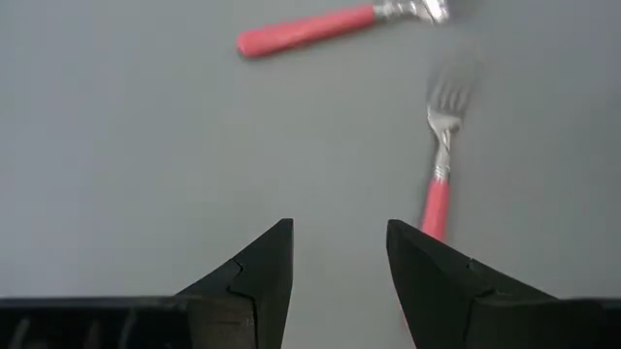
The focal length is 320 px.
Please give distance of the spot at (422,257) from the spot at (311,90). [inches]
roughly 6.2 in
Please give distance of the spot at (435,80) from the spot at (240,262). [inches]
roughly 8.1 in
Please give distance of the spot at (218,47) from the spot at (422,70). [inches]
roughly 5.6 in
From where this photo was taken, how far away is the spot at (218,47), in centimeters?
It's 21.0 cm away.
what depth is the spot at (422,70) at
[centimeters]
The camera is 22.5 cm from the spot at (422,70).
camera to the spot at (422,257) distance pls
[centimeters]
7.8 cm from the camera.
